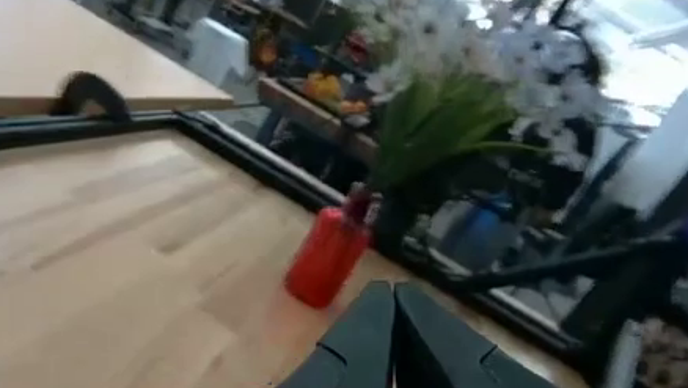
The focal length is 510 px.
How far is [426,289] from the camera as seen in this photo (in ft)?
2.357

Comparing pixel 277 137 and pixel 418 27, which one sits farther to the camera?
pixel 277 137

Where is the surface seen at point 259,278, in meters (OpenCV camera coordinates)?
(-0.083, 0.085, 0.504)

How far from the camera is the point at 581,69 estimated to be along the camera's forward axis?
446 millimetres

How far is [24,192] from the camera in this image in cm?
42.4

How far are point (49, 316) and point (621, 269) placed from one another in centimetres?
73.0

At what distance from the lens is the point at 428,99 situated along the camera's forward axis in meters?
0.435

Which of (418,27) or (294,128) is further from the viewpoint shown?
(294,128)

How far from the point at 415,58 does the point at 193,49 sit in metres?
5.040

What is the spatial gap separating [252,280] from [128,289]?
13.3 cm

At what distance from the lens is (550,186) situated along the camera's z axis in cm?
58.7

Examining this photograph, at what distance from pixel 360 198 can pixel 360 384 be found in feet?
1.472

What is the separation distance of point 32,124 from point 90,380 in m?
0.332

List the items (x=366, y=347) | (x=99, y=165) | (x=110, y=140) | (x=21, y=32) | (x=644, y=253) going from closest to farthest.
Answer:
(x=366, y=347) < (x=99, y=165) < (x=110, y=140) < (x=644, y=253) < (x=21, y=32)

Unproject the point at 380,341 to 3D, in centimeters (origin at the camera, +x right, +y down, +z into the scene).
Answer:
(0.6, 2.2, 7.5)

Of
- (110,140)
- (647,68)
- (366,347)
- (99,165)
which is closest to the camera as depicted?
(366,347)

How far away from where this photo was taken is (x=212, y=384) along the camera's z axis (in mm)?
340

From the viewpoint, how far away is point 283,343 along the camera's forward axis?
1.400 ft

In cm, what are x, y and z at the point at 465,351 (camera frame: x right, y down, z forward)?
(1.7, 2.2, 7.1)

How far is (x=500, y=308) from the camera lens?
29.79 inches

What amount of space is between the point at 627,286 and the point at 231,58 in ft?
15.661

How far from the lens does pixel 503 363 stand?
0.224 ft
